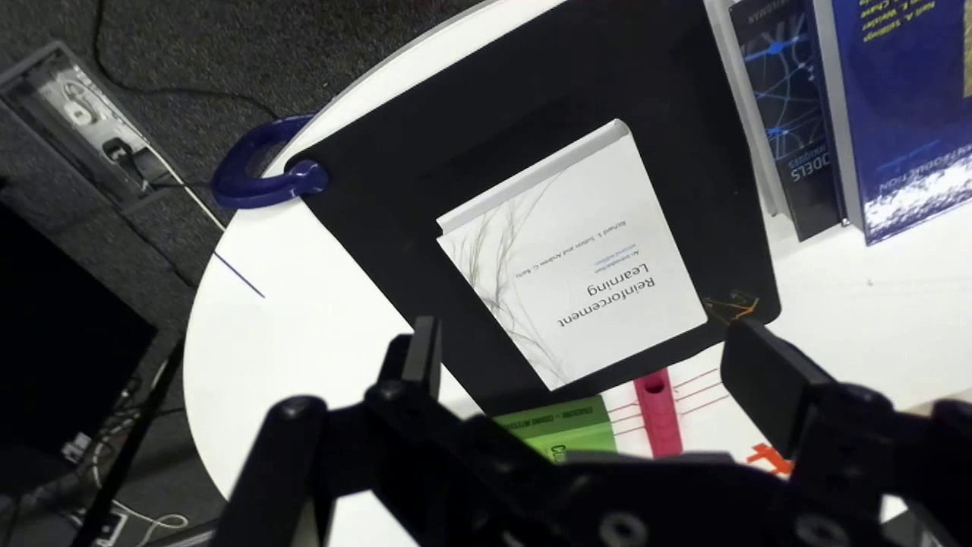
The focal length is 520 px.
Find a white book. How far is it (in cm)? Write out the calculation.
Location: (558, 244)
Edges: (488, 307), (664, 219)
Apparent size = √((664 - 488)² + (307 - 219)²) = 197 px
Real size ≈ 18.3 cm
Distance from the camera = focal length · real size / apparent size = 520 · 18.3 / 197 = 48.3 cm
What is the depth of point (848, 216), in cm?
46.3
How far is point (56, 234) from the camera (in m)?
1.321
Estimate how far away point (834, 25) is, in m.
0.352
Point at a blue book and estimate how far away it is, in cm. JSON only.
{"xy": [892, 42], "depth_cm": 35.7}
